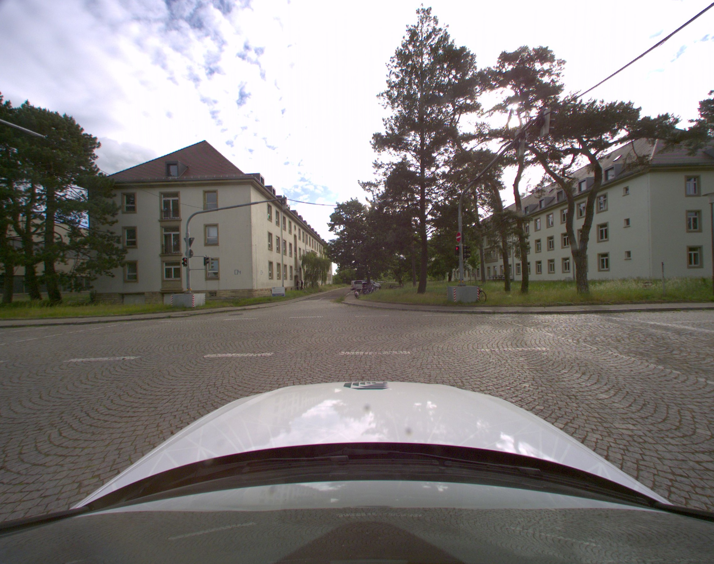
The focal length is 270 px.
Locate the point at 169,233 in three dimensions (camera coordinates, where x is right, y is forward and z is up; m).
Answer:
(-19.71, 27.32, 4.78)

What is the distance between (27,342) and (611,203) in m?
46.3

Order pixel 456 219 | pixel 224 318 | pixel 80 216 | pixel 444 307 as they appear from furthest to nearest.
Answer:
pixel 80 216 > pixel 456 219 > pixel 444 307 > pixel 224 318

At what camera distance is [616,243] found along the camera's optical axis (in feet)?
99.7

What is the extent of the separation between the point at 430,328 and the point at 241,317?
358 inches

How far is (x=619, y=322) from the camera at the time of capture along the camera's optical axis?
850cm

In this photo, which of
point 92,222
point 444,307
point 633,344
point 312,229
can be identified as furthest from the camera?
point 312,229

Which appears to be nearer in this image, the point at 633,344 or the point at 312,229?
the point at 633,344

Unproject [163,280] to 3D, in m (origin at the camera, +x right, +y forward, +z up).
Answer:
(-20.18, 27.21, 0.00)

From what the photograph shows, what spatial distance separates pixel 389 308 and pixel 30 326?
1738 cm

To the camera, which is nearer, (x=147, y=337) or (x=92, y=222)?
(x=147, y=337)

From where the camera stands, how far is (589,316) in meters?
10.5

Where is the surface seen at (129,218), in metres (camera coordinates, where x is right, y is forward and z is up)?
(-23.72, 27.20, 6.21)

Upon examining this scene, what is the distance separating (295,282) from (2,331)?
114 feet

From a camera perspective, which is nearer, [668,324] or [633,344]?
[633,344]

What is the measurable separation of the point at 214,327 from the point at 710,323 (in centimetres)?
1602

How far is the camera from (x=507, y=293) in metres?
20.2

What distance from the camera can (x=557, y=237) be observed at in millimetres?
39645

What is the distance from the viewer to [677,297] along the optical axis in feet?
44.9

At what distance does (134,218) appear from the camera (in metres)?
27.2

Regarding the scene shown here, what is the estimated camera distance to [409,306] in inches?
627

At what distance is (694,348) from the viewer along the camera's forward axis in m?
5.49

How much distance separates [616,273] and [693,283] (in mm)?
18908
